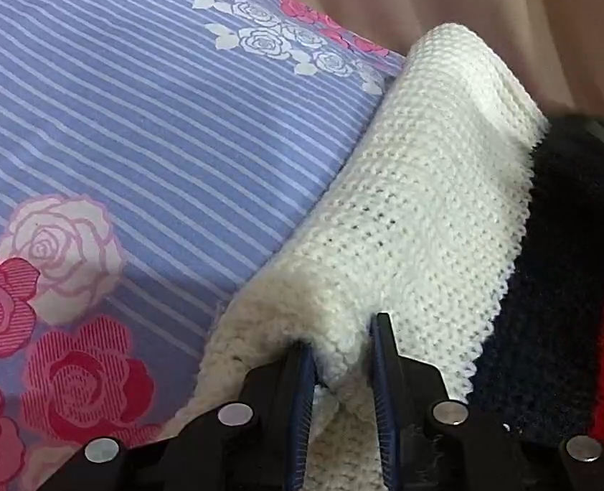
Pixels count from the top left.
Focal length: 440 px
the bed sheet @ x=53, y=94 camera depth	0.136 meters
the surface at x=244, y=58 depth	0.173 meters
